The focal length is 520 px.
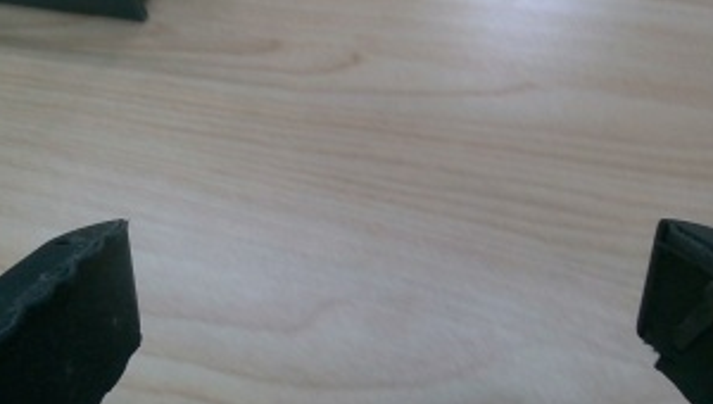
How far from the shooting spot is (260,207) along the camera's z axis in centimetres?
17.1

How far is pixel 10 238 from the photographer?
167 mm

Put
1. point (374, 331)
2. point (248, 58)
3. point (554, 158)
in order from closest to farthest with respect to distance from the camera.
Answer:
1. point (374, 331)
2. point (554, 158)
3. point (248, 58)

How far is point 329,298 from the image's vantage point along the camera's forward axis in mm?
156

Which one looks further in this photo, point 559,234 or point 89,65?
point 89,65

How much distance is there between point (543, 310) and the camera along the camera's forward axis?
0.503 feet

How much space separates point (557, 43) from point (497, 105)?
4.0cm

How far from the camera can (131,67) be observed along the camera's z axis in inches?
7.92

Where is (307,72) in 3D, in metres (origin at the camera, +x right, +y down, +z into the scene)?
(-0.019, -0.050, 0.198)

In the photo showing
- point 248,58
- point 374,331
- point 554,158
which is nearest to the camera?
point 374,331

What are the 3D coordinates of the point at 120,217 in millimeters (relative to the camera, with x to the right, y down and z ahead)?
(-79, 5, 170)

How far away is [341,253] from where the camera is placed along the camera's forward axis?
163mm

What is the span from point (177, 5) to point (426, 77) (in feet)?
0.364

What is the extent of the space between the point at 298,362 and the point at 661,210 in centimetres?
12.4

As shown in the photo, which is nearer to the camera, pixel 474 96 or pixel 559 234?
pixel 559 234

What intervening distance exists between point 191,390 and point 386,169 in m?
0.092

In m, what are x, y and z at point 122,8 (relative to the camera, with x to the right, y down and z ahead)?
(-0.096, -0.079, 0.208)

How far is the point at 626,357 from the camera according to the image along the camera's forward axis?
14.7 cm

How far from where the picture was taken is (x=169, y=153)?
0.182 m

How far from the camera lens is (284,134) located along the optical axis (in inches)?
7.27

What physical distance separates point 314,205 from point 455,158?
0.167 feet

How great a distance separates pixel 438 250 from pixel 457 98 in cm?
6.1

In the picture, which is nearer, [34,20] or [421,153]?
[421,153]
